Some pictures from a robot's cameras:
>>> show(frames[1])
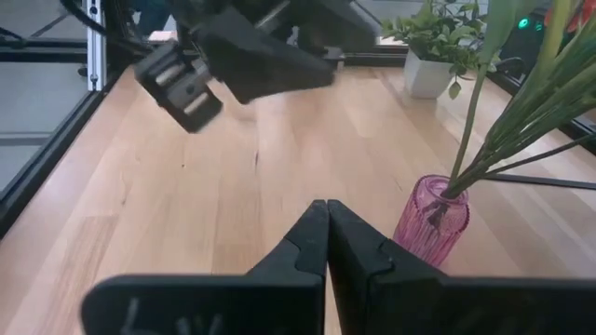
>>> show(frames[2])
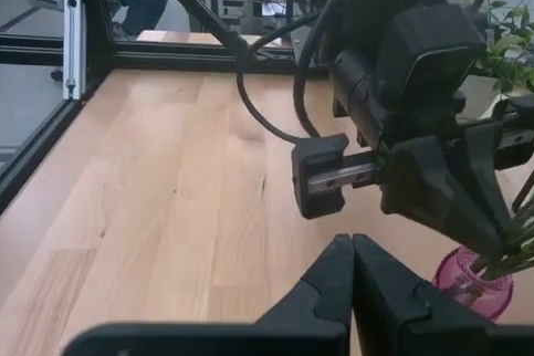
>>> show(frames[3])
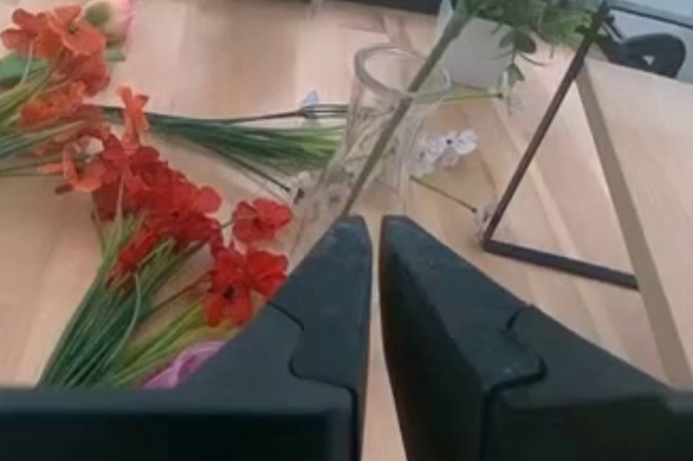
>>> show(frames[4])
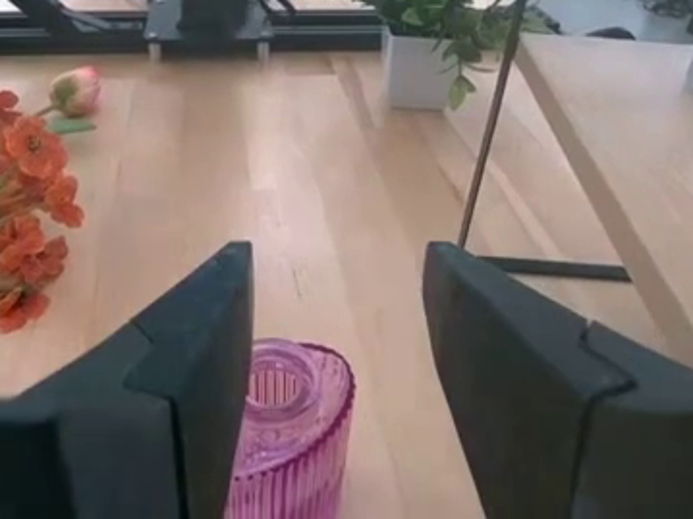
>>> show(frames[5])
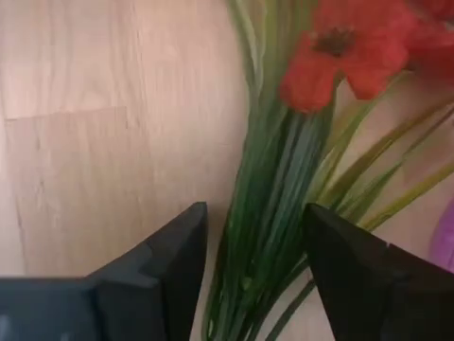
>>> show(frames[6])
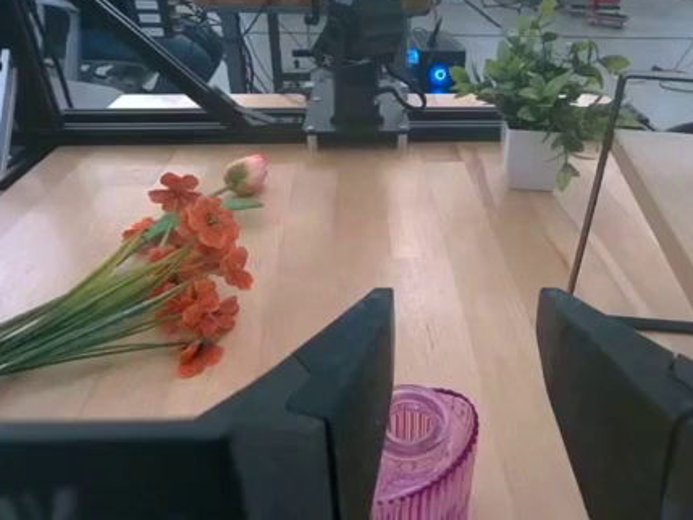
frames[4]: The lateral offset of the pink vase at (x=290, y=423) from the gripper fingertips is 1.0 cm left.
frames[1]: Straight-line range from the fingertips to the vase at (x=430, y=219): 15.5 cm.
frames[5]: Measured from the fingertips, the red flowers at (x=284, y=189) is 1.5 cm away.
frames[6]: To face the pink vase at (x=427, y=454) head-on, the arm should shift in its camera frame down.
